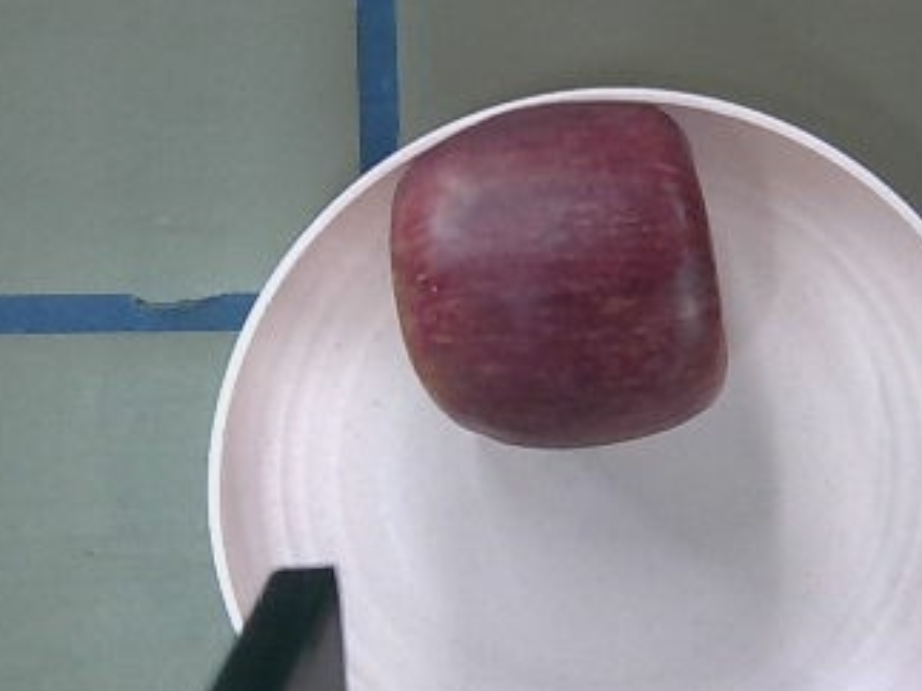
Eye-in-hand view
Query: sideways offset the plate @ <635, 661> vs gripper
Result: About 0.6 cm left.
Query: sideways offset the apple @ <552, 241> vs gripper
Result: About 2.3 cm left.
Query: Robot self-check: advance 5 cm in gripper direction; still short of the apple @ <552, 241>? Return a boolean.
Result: true
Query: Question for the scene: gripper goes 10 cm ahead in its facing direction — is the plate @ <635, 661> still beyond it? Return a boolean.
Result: true
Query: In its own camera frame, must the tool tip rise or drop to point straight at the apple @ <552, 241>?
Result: Up, as the camera sees it.
